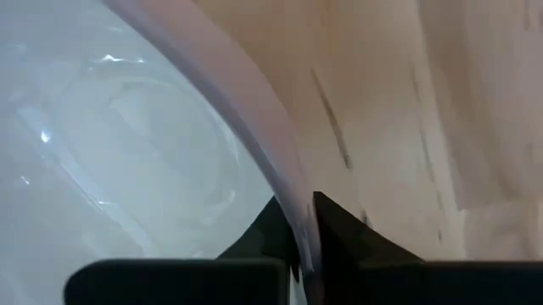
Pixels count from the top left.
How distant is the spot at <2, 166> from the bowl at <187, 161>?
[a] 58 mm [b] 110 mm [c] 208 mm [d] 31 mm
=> b
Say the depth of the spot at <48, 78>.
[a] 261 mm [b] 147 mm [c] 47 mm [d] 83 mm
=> b
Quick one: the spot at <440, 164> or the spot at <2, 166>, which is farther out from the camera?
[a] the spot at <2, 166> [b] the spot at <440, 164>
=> a
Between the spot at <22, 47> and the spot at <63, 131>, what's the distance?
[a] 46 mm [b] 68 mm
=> a
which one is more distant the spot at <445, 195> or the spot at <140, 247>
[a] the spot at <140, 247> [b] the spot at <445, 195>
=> a
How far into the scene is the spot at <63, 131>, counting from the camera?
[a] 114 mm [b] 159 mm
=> b
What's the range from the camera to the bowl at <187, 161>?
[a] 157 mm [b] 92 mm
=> a
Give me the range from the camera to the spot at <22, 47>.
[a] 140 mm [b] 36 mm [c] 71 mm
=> a
